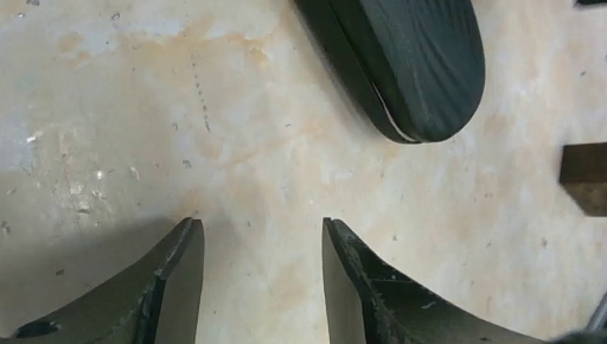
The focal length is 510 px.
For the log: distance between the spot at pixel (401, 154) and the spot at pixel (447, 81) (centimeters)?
4.7 centimeters.
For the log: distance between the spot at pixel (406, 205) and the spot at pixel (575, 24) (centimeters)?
25.7 centimeters.
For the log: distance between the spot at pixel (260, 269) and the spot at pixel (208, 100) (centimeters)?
6.0 centimeters.
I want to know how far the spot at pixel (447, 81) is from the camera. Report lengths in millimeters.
196 millimeters.
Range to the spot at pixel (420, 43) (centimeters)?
18.5 centimeters.
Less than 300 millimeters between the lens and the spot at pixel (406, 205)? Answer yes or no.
Yes.
